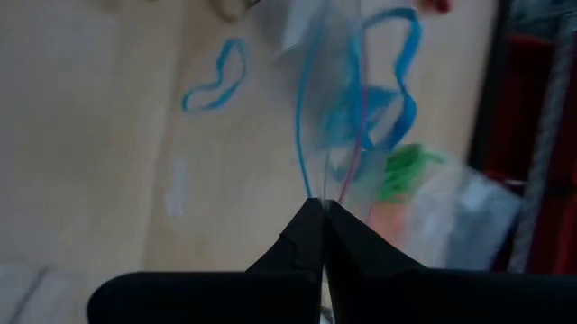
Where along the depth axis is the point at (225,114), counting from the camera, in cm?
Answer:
26.4
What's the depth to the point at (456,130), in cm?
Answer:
46.6
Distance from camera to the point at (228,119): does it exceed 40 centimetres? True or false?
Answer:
false
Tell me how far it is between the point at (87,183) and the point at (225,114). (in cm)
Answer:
12.0
